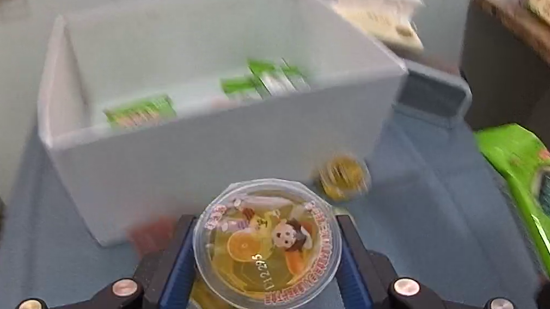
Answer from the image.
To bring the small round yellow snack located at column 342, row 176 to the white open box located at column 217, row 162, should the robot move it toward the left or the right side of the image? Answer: left
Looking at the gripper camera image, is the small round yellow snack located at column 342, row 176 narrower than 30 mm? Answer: No
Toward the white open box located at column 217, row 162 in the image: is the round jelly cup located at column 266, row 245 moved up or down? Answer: up
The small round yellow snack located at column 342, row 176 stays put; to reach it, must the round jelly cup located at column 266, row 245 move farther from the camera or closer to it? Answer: farther
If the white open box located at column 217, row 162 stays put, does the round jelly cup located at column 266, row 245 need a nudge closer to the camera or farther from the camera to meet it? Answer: farther
